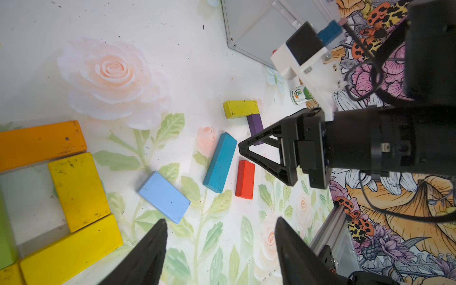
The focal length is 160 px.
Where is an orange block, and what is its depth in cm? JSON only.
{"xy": [39, 144], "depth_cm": 13.5}
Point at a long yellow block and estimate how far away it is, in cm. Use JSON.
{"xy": [71, 249], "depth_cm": 13.4}
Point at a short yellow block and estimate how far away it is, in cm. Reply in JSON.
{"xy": [79, 191], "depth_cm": 14.4}
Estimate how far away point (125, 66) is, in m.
0.20
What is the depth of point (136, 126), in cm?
19.9
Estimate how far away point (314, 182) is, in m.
0.17
